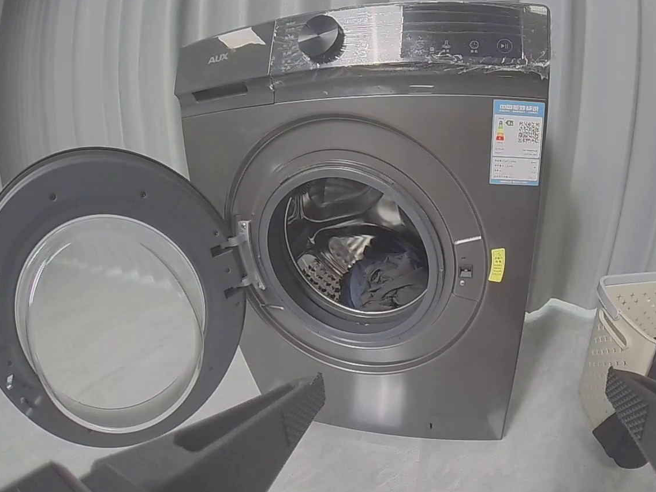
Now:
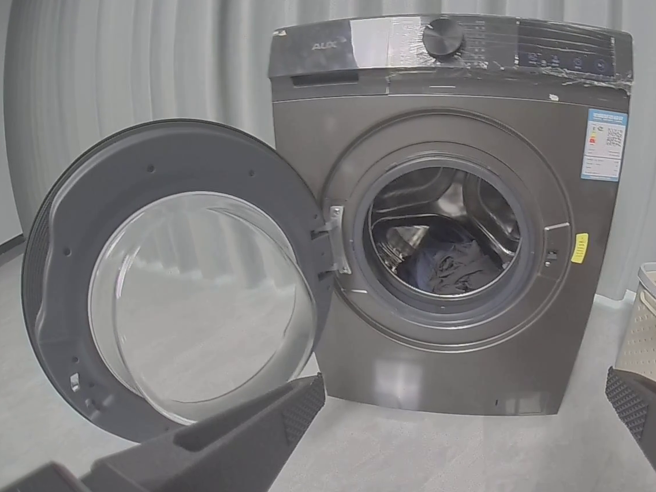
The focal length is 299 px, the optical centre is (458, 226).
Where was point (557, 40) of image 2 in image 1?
[450, 23]
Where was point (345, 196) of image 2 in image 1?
[250, 210]
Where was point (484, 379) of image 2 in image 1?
[413, 401]
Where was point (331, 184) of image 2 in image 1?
[235, 199]
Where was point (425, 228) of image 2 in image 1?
[367, 238]
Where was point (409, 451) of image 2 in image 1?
[341, 470]
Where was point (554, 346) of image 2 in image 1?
[484, 371]
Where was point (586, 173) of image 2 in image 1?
[495, 177]
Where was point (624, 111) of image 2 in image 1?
[540, 99]
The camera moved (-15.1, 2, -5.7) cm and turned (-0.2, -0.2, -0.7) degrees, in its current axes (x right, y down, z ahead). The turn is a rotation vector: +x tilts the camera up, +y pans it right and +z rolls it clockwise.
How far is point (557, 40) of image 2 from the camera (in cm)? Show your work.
In image 1: (450, 23)
Lens distortion: too large to triangulate
Depth by eye ≈ 38.6 cm
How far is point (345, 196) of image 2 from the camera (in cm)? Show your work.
In image 1: (250, 210)
Lens distortion: too large to triangulate
Depth by eye ≈ 50.0 cm
